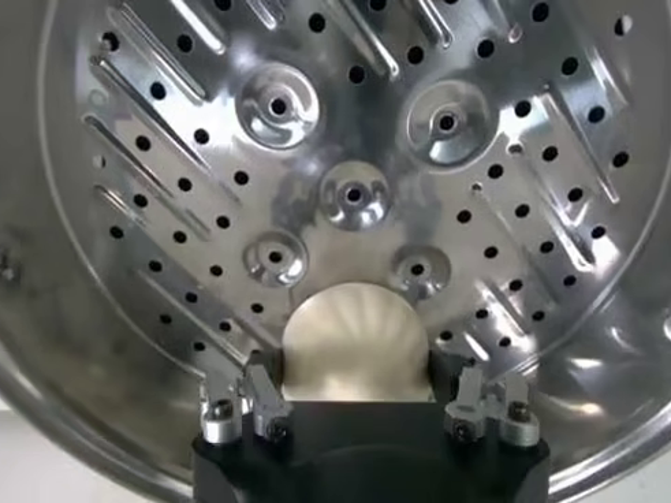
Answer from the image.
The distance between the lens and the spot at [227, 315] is 243 millimetres.
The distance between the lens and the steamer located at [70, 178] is 207 millimetres.
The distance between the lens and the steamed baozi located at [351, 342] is 226 millimetres.
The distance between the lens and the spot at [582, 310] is 229 millimetres.
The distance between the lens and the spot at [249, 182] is 207 millimetres.
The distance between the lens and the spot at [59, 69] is 182 millimetres.
